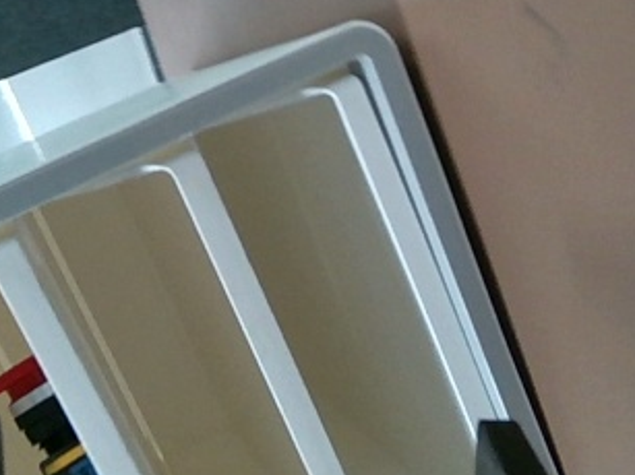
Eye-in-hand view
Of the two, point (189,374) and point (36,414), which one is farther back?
Point (189,374).
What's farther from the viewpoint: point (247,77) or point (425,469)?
Point (425,469).
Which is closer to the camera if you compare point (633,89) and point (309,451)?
Point (633,89).
